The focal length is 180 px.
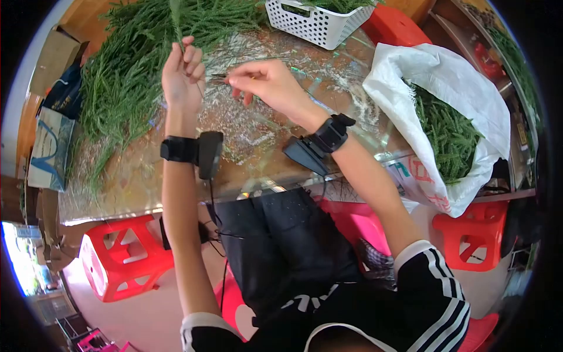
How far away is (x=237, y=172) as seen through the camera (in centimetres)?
29.6

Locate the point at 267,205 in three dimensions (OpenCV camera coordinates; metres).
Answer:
(-0.015, 0.071, 0.398)

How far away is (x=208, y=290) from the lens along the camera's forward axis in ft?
0.679

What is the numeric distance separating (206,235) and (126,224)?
1.612ft

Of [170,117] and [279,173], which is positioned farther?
[279,173]

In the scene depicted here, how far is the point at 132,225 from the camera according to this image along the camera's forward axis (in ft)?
2.314

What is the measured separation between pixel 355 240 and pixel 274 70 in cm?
47.1

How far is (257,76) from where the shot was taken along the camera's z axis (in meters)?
0.225

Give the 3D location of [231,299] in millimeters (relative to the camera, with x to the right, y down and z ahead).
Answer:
(-124, 366, 418)

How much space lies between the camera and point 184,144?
0.742ft

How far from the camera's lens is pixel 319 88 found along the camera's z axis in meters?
0.304

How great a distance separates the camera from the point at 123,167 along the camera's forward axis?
0.319 m

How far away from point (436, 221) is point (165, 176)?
3.887ft

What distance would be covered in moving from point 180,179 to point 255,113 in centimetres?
16.9

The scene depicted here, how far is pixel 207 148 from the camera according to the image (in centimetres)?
24.2

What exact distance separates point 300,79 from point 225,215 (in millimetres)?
339

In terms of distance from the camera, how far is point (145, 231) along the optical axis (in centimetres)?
68.4

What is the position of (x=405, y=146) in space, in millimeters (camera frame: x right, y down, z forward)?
(254, -54, 277)

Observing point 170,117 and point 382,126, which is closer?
point 170,117

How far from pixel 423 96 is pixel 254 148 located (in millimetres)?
520
